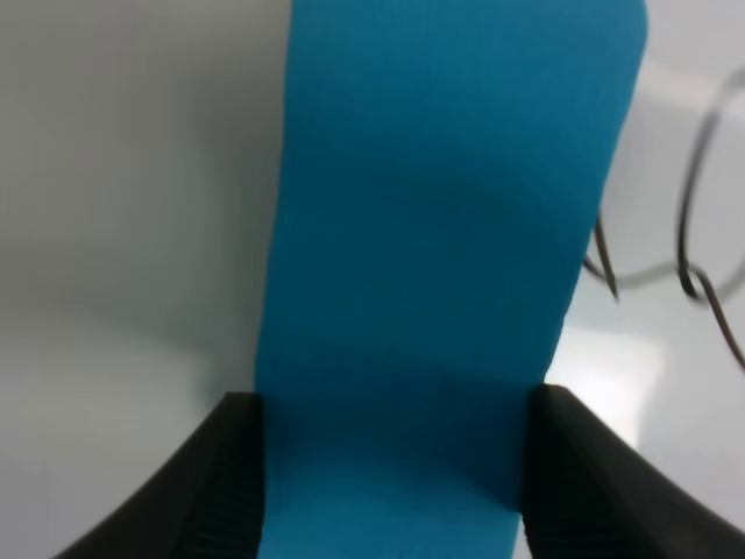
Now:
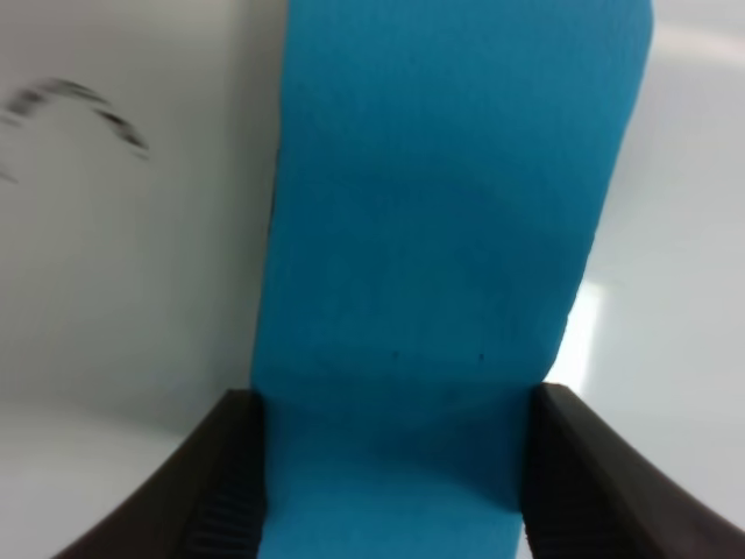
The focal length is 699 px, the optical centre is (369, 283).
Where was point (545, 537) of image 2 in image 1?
on the gripper
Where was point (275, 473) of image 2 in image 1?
moved
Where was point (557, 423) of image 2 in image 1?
on the gripper
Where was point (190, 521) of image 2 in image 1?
on the gripper
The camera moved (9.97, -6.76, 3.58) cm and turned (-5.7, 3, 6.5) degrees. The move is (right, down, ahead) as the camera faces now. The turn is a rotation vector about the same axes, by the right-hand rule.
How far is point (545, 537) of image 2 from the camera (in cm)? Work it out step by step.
Match in image 1: it moves with the camera, so can't triangulate
Depth ≈ 10.8 cm
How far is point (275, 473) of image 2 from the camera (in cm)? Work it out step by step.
Match in image 1: it moved, so can't triangulate
Depth ≈ 11.7 cm
